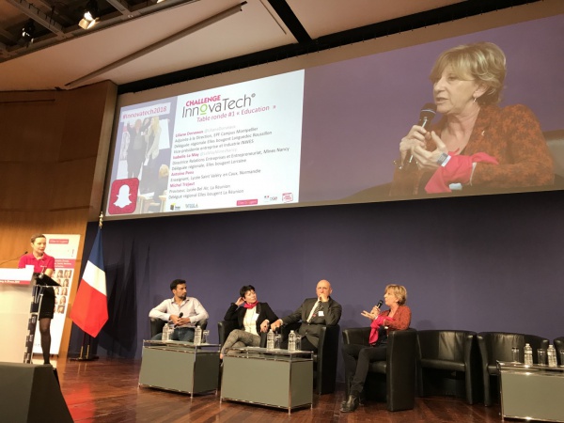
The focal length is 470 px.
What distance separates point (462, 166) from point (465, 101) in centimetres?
69

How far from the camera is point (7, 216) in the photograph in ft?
23.5

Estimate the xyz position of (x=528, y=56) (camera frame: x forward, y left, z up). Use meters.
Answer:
(4.48, -2.36, 1.48)

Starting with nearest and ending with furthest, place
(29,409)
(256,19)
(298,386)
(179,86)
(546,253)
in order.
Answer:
(29,409)
(298,386)
(546,253)
(256,19)
(179,86)

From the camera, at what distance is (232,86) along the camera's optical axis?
243 inches

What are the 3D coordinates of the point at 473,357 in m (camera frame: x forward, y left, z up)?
(3.87, -1.58, -1.21)

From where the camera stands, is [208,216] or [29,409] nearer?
[29,409]

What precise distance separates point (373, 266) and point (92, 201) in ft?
13.7

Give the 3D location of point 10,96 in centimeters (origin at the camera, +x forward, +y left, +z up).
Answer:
(774, 448, 190)

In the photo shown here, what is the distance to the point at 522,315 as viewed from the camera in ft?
14.2

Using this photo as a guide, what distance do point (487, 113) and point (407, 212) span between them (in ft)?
4.10

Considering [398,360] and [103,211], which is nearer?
[398,360]

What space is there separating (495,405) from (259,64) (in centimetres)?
469

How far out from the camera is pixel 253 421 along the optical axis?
293 centimetres

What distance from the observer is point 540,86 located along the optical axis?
438 centimetres

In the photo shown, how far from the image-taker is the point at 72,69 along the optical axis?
6906 mm

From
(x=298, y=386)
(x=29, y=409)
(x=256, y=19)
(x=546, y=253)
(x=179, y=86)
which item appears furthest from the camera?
(x=179, y=86)

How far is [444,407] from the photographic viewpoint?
369 centimetres

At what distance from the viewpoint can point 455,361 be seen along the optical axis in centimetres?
395

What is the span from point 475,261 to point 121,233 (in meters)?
4.83

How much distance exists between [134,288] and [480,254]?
4542 millimetres

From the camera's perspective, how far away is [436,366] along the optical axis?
13.1ft

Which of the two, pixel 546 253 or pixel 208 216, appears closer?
pixel 546 253
